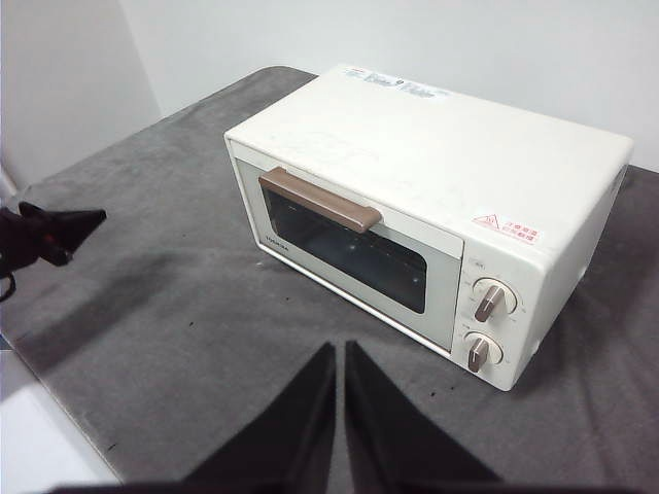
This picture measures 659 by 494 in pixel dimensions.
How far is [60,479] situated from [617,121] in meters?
0.849

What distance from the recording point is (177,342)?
0.561 m

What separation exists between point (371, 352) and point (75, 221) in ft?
1.247

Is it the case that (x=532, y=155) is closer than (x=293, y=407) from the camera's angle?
No

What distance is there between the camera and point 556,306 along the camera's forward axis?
463 mm

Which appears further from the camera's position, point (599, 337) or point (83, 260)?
point (83, 260)

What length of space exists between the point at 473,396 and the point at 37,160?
145.2 centimetres

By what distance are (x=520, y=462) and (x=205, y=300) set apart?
405 millimetres

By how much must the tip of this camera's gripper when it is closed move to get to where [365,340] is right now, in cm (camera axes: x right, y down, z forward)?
(3.1, 8.1, 41.9)

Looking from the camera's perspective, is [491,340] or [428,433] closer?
[428,433]

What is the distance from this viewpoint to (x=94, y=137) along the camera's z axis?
4.920 ft

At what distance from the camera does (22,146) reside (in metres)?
1.355

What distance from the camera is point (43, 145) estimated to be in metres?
1.397

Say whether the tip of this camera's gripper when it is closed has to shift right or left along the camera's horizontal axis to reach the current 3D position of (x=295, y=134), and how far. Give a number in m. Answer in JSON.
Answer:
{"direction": "left", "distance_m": 0.047}

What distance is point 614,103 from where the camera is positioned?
692mm

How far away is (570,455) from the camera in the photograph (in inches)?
16.99

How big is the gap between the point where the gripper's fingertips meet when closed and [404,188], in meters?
0.306

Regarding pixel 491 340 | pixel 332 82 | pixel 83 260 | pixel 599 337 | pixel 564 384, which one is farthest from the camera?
pixel 83 260

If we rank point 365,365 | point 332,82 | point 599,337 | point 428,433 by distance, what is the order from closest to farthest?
point 428,433
point 365,365
point 599,337
point 332,82

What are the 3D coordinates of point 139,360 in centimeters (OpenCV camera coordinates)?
(-23.2, 13.5, 54.7)

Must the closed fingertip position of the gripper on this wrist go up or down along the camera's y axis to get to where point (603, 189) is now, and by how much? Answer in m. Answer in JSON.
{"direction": "up", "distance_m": 0.077}

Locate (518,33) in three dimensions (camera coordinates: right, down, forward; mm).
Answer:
(277, -326, 715)

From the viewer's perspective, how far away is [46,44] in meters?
1.283

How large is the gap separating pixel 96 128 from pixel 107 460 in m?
1.303

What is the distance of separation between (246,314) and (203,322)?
0.177ft

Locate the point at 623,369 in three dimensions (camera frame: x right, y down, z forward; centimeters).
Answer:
(29.8, 13.0, 48.7)

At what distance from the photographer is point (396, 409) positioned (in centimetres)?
8.6
